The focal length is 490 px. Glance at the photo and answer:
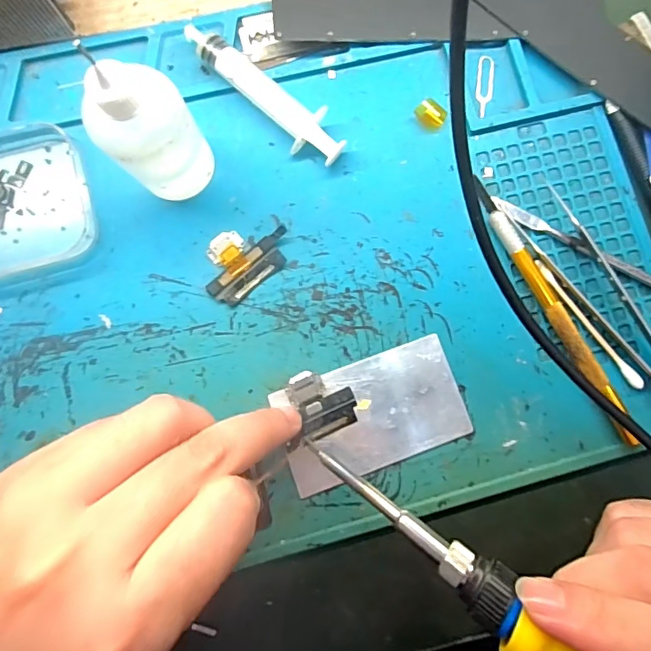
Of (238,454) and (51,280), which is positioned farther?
(51,280)

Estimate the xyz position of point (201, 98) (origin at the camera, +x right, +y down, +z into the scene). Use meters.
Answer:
(-0.059, -0.110, 0.221)

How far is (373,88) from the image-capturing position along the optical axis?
22.5cm

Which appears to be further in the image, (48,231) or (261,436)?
(48,231)

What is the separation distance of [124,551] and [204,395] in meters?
0.083

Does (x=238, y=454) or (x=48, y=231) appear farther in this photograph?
(x=48, y=231)

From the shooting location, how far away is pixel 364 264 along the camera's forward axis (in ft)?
0.732

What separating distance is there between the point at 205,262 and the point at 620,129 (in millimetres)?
210

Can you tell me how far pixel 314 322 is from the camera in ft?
0.730

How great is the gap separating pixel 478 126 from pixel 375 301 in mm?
97

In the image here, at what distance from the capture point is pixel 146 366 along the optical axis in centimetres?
22.1

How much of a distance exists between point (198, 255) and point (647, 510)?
8.05 inches

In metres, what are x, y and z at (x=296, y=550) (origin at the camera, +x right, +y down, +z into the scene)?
(-0.011, 0.091, 0.221)

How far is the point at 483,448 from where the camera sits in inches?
8.75

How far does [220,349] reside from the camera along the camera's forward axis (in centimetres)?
22.2

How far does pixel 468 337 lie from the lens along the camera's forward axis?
223 millimetres

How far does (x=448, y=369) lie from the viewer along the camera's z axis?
8.72 inches

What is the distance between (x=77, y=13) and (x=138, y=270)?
13.5 cm

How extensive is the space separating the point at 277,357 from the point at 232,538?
0.087 metres

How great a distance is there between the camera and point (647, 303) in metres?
0.223

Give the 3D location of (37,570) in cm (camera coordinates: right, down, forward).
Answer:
(-7.2, 6.0, 13.6)
